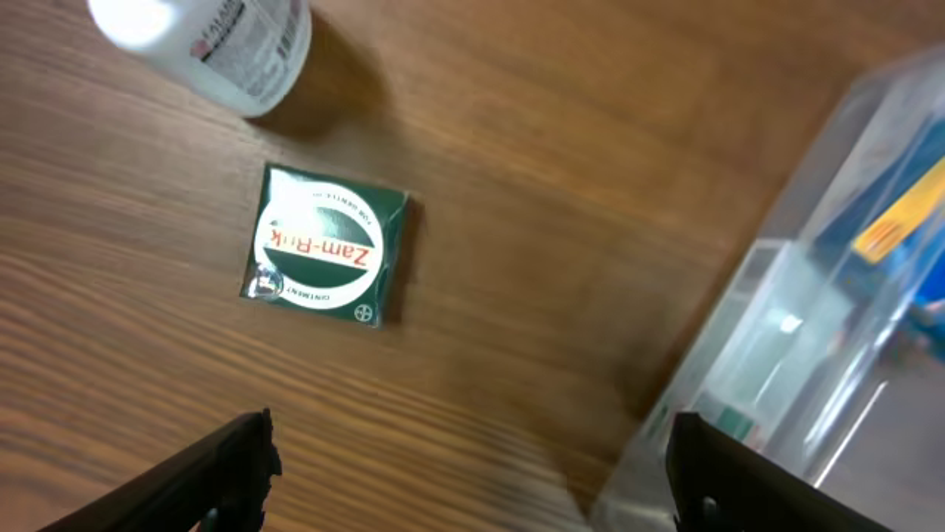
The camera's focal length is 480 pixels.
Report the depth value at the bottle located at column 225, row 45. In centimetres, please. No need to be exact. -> about 16 centimetres
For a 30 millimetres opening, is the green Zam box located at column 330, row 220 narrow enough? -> no
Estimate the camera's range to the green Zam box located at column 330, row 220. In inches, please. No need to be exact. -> about 8 inches
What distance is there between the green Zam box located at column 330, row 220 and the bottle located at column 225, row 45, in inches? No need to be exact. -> about 3 inches
